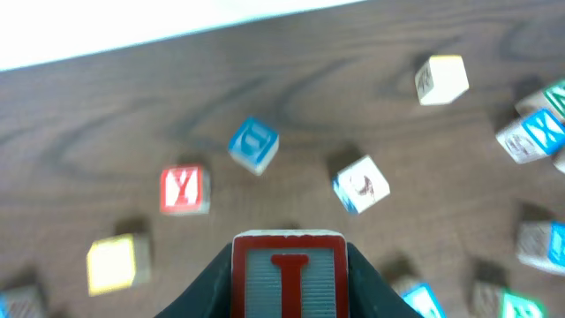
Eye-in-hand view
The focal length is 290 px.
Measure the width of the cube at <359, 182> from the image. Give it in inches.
~1.5 in
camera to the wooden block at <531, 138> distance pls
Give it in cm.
~23.2 cm
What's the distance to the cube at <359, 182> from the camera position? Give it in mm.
~218 mm
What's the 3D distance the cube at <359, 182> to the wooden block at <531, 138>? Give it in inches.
~5.9 in
